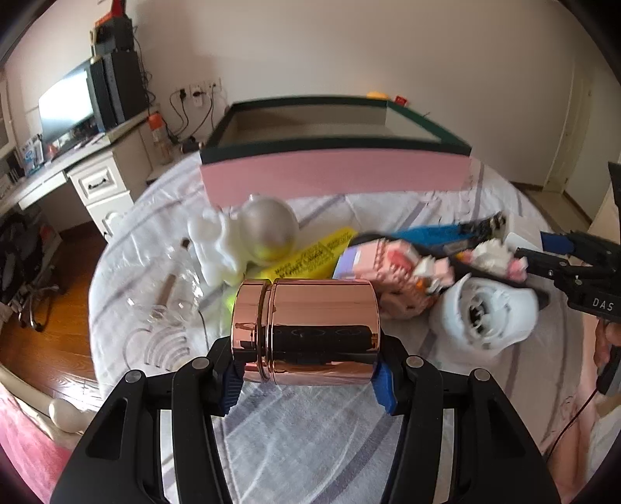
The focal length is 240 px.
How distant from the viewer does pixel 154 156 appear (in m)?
0.920

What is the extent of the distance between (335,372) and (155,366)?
0.346ft

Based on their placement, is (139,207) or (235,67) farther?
(235,67)

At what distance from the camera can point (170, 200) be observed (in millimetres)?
225

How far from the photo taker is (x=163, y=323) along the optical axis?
12.8 cm

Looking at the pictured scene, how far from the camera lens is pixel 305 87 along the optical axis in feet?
3.439

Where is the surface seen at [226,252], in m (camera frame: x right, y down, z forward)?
(-0.043, -0.001, 0.127)

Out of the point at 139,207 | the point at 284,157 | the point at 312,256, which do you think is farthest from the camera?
the point at 139,207

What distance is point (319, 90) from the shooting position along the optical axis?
3.510 ft

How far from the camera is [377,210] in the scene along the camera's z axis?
0.205 meters

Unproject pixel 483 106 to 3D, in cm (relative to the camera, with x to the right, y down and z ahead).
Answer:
(132.6, -110.7, 113.7)

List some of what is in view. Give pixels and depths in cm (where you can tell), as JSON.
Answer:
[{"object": "yellow highlighter", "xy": [310, 255], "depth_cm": 15.2}, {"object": "shiny rose-gold canister", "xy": [306, 325], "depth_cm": 8.2}, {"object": "glass bottle", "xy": [167, 290]}, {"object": "white round gadget", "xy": [488, 310], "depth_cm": 10.0}]

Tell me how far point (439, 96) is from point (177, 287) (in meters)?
1.721

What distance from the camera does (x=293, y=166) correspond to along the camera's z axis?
19.5cm

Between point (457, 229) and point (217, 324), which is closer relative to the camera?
point (217, 324)

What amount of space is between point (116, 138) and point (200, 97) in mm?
551

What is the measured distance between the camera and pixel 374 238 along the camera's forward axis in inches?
5.01

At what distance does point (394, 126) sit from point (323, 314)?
1.288ft
